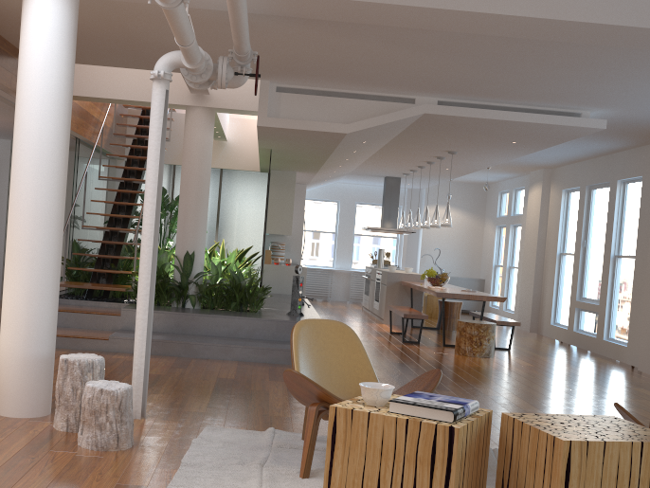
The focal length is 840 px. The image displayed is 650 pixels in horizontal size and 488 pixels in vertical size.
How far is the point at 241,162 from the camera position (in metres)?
13.5

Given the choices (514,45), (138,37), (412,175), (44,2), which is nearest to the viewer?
(44,2)

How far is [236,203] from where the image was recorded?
44.5 ft

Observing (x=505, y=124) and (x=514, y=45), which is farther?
(x=505, y=124)

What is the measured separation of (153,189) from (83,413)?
4.82ft

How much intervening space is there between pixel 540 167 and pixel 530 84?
21.5 ft

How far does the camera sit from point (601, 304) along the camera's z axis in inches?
449

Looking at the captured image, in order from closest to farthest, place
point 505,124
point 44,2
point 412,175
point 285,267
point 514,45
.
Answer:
point 44,2 < point 514,45 < point 505,124 < point 285,267 < point 412,175

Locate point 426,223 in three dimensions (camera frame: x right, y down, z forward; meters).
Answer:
(1.51, -0.31, 12.49)

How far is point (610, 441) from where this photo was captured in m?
3.18

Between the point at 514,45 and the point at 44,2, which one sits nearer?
the point at 44,2

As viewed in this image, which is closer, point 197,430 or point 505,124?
point 197,430

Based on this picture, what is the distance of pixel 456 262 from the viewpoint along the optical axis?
17767mm

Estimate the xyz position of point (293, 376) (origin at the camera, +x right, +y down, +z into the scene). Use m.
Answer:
(-0.16, 0.67, 4.23)

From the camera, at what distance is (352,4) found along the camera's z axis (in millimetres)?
5096

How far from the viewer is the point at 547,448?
3.22 m

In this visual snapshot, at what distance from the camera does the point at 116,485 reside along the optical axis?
12.4 ft

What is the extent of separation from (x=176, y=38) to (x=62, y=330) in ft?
15.1

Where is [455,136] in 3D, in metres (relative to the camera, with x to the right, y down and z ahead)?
(1.49, -1.22, 9.70)

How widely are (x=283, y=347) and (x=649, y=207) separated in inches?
197

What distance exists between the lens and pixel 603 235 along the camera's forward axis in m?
11.8

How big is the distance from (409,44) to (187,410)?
3.11 meters

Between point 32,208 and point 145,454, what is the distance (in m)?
1.64
